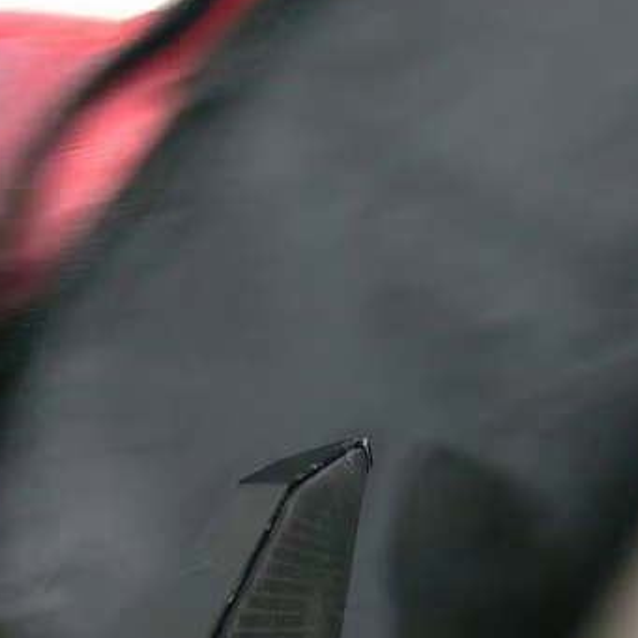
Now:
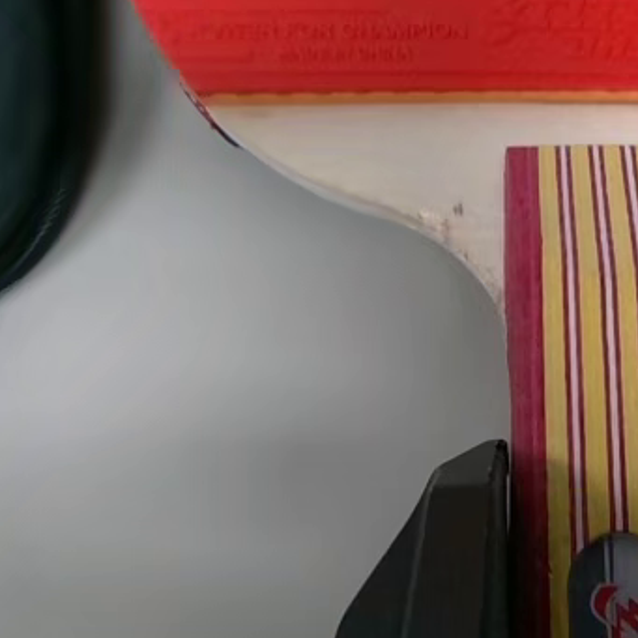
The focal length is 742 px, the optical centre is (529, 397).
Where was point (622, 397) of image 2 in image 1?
out of view
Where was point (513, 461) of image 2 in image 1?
on the gripper
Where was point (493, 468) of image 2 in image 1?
on the gripper
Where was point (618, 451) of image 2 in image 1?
out of view
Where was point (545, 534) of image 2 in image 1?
moved
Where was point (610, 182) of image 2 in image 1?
out of view
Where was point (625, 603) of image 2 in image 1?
out of view
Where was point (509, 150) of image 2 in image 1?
out of view
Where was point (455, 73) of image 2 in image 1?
out of view
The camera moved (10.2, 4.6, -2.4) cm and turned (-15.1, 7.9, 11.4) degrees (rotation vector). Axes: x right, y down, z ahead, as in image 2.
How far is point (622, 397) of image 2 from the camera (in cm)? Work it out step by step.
Same point in image 1: out of view, so can't triangulate
Estimated depth ≈ 8.8 cm
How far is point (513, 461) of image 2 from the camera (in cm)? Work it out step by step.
Same point in image 1: it moves with the camera, so can't triangulate
Estimated depth ≈ 8.8 cm
